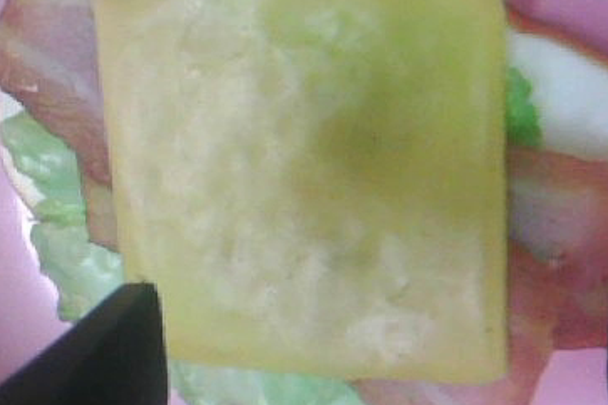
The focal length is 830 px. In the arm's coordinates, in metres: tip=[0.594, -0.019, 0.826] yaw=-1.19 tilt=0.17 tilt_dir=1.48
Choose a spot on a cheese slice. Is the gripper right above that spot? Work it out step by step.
Cheese slice: at (307, 116)
Going straight down, the gripper lands at: (404, 206)
Gap right in the image ≈ -0.020 m
Gap up in the image ≈ 0.017 m
Image right, in the arm's axes = (cos(yaw), sin(yaw)) = (cos(-1.19), sin(-1.19)) = (0.372, -0.928)
Image up, in the arm's axes = (-sin(yaw), cos(yaw)) = (0.928, 0.372)
Move = gap right · image right + gap up · image up = -0.020 · (0.372, -0.928) + 0.017 · (0.928, 0.372) = (0.008, 0.025) m
Goal = tip + move = (0.594, -0.019) + (0.008, 0.025) = (0.602, 0.006) m
Distance to move = √(0.008² + 0.025²) = 0.026 m
Lined up (within 0.02 m)? 0.026 ≥ 0.02, so no
